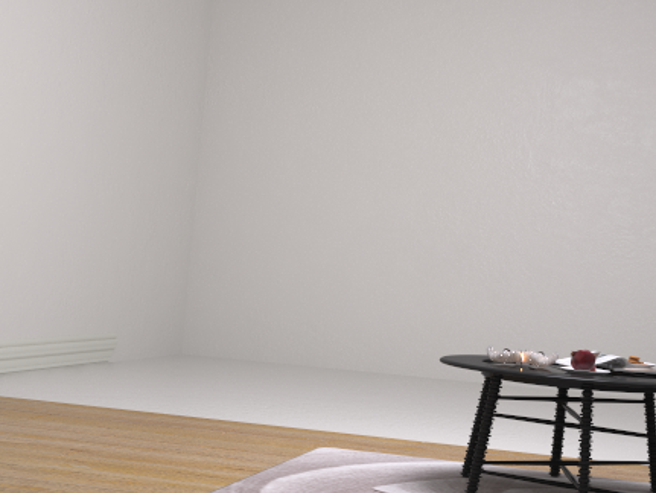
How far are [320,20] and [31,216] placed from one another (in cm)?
313

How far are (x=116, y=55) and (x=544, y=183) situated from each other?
3089 mm

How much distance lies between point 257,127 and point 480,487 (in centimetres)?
574

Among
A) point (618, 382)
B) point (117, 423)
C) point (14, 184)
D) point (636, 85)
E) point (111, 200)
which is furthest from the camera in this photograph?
point (636, 85)

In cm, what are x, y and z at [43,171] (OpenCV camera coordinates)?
(-162, -43, 779)

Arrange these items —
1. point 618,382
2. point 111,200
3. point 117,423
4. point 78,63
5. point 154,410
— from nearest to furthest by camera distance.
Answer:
point 618,382 → point 117,423 → point 154,410 → point 78,63 → point 111,200

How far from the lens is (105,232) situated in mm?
8658

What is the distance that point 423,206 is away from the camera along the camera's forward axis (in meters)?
9.67

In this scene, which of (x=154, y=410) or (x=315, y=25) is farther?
(x=315, y=25)

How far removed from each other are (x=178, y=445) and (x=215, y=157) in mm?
5090

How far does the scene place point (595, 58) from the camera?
9.38 metres

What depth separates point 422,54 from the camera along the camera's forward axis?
970 centimetres

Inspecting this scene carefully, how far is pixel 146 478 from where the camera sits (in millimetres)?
4404

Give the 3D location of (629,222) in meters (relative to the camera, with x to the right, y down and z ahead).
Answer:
(2.09, -0.16, 9.28)

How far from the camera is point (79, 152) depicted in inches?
323

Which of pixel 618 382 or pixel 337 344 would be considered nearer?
pixel 618 382

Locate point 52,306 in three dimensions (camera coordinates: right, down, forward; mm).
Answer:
(-1616, 350, 8043)

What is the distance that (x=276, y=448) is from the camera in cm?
533

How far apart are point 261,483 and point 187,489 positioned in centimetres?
26

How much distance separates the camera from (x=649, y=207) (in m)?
9.25

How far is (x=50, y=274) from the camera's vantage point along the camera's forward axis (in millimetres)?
7985

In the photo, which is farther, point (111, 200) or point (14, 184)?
point (111, 200)

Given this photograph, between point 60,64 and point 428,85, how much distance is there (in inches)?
115
